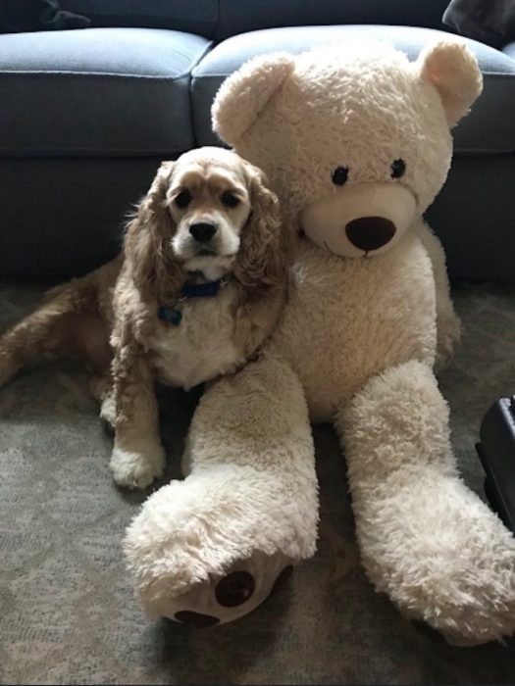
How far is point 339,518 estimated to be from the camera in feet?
4.10

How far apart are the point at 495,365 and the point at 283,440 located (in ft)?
2.18

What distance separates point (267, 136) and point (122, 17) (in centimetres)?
115

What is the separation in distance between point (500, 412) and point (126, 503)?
0.69 metres

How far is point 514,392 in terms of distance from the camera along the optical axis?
154 cm

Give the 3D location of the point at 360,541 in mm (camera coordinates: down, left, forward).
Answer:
(326, -169, 1130)

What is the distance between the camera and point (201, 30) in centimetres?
215

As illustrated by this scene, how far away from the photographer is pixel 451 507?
1.07 metres

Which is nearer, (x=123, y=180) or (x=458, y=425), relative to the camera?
(x=458, y=425)

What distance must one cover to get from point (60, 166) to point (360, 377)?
0.93 m

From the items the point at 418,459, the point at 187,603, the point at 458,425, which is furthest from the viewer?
the point at 458,425

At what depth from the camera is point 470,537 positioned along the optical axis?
1.02m

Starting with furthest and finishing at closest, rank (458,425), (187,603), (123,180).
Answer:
(123,180)
(458,425)
(187,603)

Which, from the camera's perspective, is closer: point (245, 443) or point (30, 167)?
point (245, 443)

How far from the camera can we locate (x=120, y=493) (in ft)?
4.26

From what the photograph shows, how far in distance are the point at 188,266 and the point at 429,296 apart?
481 mm

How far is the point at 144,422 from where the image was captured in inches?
53.4

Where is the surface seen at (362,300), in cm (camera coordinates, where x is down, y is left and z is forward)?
(-8, -20, 131)

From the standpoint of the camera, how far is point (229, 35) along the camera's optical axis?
2139 mm

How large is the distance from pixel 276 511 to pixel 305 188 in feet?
1.95

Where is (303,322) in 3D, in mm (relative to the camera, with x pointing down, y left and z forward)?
(-39, -89, 1335)

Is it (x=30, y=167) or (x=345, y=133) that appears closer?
(x=345, y=133)

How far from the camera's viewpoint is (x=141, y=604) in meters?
1.03
